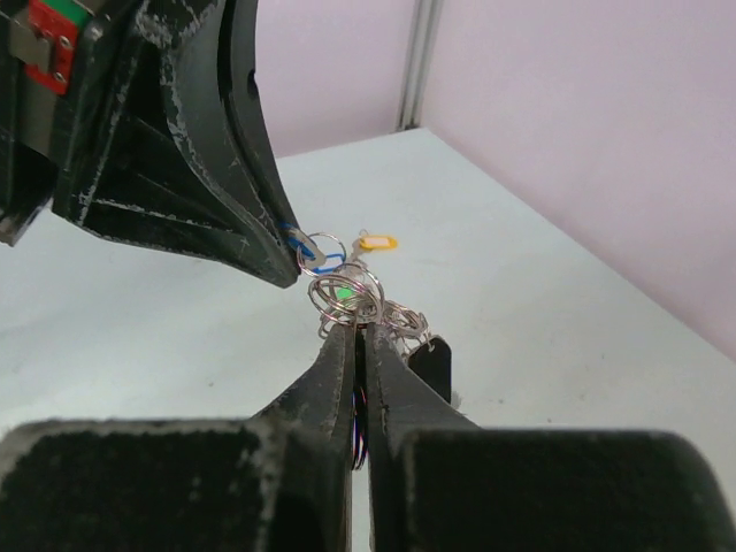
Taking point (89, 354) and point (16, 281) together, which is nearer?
point (89, 354)

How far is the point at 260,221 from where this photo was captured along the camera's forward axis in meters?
0.17

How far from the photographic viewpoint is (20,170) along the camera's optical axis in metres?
0.13

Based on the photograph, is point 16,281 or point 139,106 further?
point 16,281

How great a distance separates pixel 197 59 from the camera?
0.11 m

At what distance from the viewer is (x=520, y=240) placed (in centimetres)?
66.7

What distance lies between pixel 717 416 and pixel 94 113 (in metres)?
0.59

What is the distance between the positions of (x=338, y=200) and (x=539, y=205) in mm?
296

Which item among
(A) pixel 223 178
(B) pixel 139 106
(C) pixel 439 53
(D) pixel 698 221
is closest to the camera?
(B) pixel 139 106

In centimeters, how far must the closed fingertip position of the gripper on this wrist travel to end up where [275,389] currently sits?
33.3

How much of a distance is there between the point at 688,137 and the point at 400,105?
0.50 m

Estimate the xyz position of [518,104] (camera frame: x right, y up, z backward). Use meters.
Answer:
(0.214, 0.245, -0.706)

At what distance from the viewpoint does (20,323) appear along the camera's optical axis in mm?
479

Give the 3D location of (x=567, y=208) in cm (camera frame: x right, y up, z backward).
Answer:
(27.7, 9.4, -68.8)

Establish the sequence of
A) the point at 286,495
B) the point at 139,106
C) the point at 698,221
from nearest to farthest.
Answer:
the point at 286,495 → the point at 139,106 → the point at 698,221

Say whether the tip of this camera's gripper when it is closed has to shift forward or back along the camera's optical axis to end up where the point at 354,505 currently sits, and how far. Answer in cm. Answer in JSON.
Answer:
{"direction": "back", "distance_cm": 9.6}

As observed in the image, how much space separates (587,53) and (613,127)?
0.09 metres

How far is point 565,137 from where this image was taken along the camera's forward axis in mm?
657

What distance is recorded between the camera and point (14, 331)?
47.2 centimetres

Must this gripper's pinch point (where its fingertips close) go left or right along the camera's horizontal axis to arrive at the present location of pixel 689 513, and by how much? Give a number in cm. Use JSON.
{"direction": "right", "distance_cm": 2.2}

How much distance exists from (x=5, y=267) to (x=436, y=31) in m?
0.69

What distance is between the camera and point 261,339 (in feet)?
1.64

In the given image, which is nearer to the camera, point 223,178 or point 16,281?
point 223,178

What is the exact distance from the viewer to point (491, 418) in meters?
0.46

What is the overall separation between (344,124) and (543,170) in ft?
1.15

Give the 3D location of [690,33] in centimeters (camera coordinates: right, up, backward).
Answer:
(32.7, 24.5, -50.0)

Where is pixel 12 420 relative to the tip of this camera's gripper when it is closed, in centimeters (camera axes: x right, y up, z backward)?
(-29.7, -10.4, -25.9)
